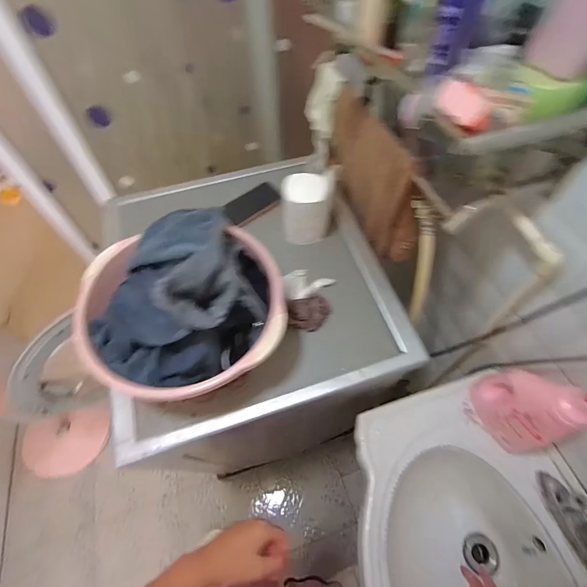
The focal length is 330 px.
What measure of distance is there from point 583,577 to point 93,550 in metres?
1.41

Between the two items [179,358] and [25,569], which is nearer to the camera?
[179,358]

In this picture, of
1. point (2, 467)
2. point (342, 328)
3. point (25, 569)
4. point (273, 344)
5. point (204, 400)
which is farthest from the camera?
point (2, 467)

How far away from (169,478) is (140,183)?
1.09 meters

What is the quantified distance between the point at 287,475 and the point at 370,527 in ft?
2.80

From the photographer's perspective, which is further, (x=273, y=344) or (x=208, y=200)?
(x=208, y=200)

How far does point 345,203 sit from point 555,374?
0.53 meters

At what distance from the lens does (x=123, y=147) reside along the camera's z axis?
93.7 centimetres

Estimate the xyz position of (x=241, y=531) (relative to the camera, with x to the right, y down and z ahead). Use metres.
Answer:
(-0.067, 0.310, 0.445)

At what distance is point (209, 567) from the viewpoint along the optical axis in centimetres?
41.6

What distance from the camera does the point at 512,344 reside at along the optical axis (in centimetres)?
66.2

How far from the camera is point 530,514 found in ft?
1.99

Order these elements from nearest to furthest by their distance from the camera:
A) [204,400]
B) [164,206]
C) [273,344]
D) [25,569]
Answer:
[273,344], [204,400], [164,206], [25,569]

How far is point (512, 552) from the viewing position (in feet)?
2.09

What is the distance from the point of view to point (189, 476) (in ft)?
4.33

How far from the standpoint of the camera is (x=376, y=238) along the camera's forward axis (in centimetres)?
71.4

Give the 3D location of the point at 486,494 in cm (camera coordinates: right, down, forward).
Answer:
(40.0, 41.4, 68.8)

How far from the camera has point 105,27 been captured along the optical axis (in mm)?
760

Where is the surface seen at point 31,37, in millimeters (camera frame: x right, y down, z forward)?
(-546, -537, 701)

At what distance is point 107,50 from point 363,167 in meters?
0.67

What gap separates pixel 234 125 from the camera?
1000 mm

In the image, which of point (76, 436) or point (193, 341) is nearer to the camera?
point (193, 341)

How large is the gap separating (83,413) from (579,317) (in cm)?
157.6
